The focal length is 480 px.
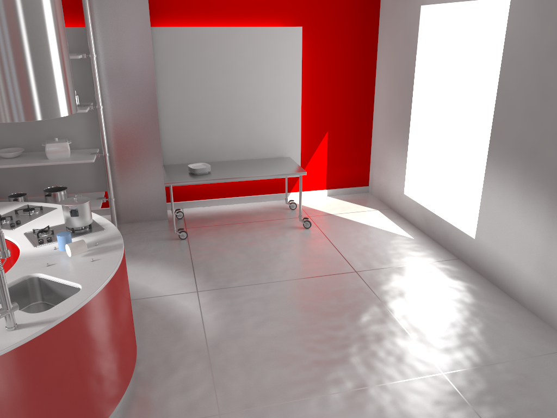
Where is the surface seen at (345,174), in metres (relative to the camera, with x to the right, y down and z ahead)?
(0.92, -0.47, 6.67)

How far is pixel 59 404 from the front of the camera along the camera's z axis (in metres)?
2.37

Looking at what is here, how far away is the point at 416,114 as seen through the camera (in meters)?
5.52

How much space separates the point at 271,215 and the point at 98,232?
2.95 meters

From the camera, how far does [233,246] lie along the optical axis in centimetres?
514

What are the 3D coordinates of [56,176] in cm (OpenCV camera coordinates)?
(-252, -37, 547)

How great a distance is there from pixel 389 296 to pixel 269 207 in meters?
2.49

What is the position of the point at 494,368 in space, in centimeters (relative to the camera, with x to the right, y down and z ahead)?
(147, 108, 328)

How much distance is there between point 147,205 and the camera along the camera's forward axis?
5.76m

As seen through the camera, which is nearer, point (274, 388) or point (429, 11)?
point (274, 388)

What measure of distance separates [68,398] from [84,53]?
380 centimetres

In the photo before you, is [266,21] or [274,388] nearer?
[274,388]

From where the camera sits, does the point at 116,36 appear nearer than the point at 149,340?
No

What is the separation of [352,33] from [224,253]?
10.6ft

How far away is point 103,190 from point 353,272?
3072 mm

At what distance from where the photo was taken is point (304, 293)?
4.22m

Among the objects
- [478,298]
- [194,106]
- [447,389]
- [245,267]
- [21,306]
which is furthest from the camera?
[194,106]

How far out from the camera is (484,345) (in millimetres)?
3519

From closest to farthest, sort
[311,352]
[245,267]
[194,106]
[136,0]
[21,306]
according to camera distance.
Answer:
[21,306]
[311,352]
[245,267]
[136,0]
[194,106]

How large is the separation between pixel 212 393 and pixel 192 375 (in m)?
0.23

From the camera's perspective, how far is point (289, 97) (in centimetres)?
581

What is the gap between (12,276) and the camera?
269cm

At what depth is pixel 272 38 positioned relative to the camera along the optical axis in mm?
5535
